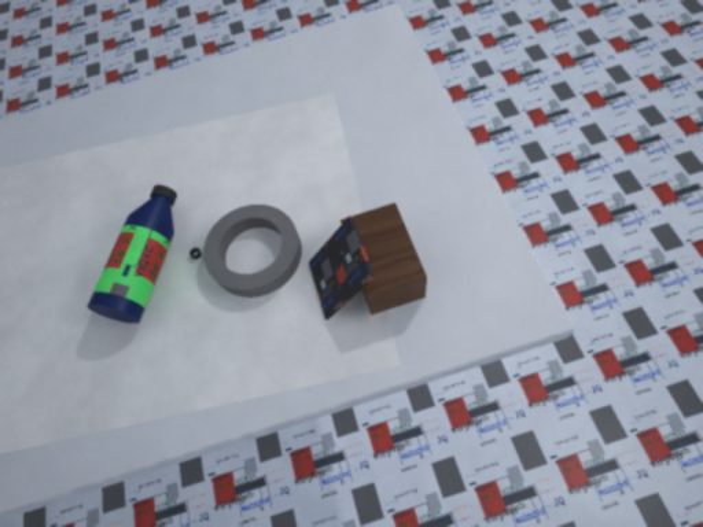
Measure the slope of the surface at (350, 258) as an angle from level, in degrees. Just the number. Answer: 50
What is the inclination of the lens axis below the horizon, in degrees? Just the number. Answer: 63
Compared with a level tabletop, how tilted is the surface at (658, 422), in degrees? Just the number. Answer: 0
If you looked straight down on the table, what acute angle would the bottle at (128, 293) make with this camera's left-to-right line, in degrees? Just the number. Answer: 79
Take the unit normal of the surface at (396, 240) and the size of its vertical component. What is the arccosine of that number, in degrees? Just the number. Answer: 0
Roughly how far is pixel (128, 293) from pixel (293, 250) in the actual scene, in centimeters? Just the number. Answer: 18.6
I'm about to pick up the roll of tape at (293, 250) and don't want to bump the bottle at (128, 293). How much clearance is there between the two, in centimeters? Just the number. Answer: 4.5
